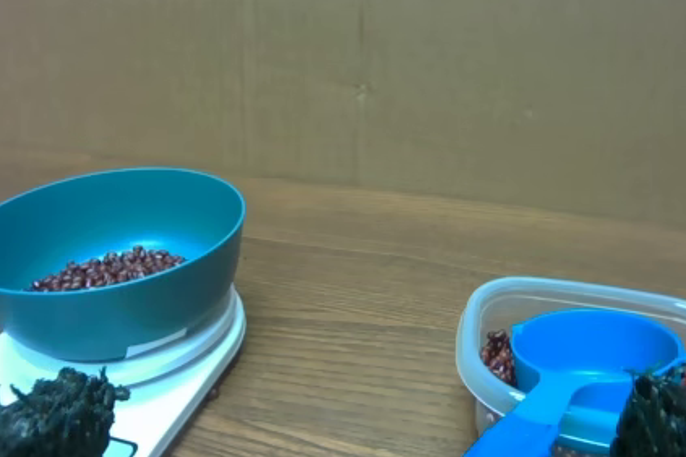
**depth from camera for the blue bowl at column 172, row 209
Tell me briefly.**
Depth: 41.0 centimeters.

**From fingertips to the blue scoop, what's the distance? Tell me briefly.**
Around 26.3 centimeters, I'd say.

**Test item: indicate whether the blue bowl is located left or right of the gripper. Tell me briefly.**
Left, I think.

